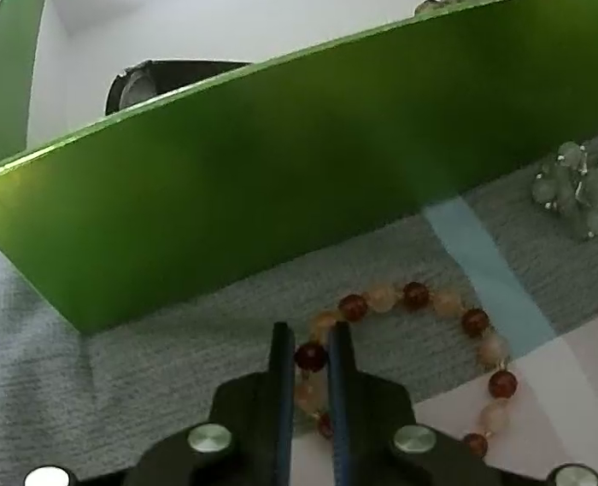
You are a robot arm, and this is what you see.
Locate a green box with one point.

<359, 166>

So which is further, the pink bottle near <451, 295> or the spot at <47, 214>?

not visible

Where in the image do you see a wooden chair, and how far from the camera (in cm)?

not found

